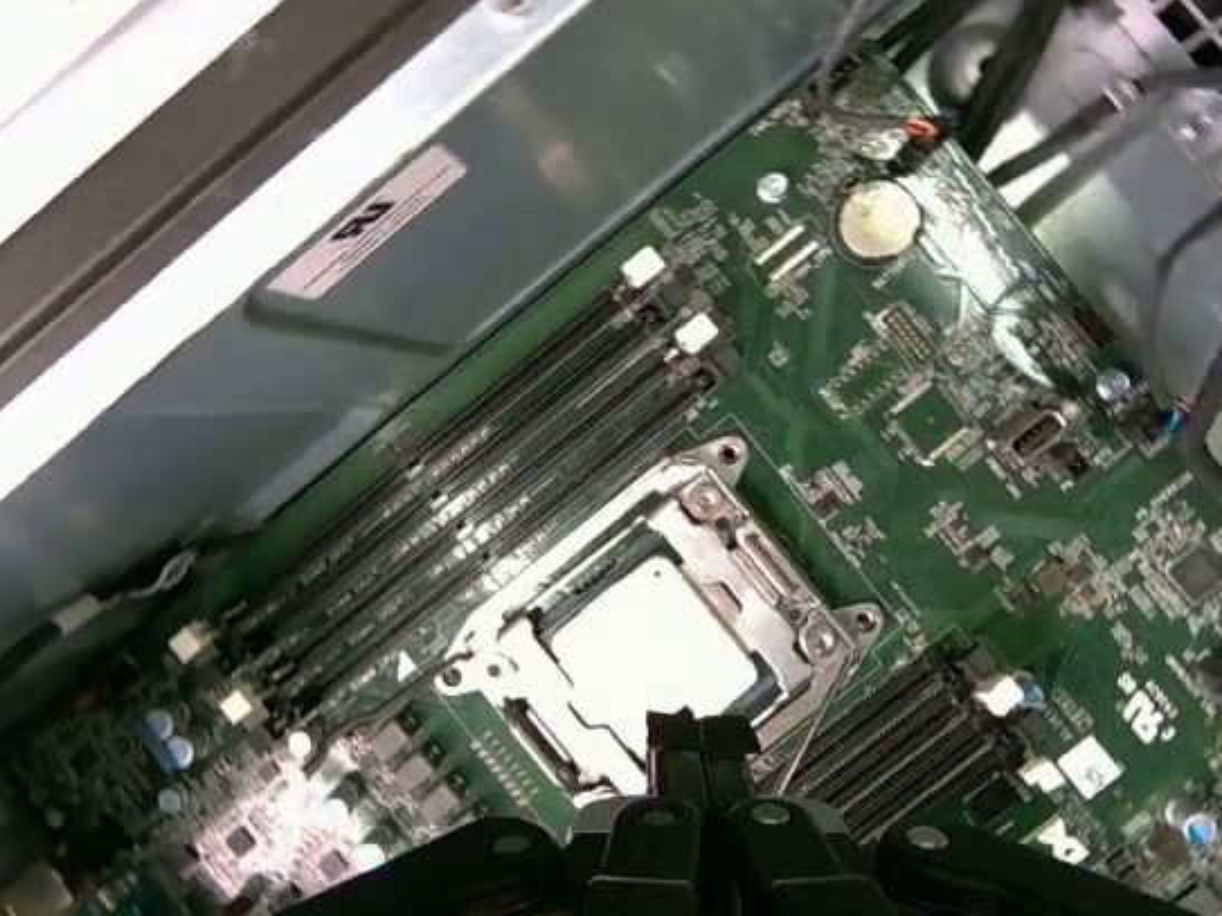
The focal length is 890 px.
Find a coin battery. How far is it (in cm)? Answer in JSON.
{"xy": [876, 221], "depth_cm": 22.4}
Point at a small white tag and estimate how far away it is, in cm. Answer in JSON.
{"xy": [1090, 766], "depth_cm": 22.9}
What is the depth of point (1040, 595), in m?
0.229
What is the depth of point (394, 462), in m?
0.233
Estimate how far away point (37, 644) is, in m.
0.188
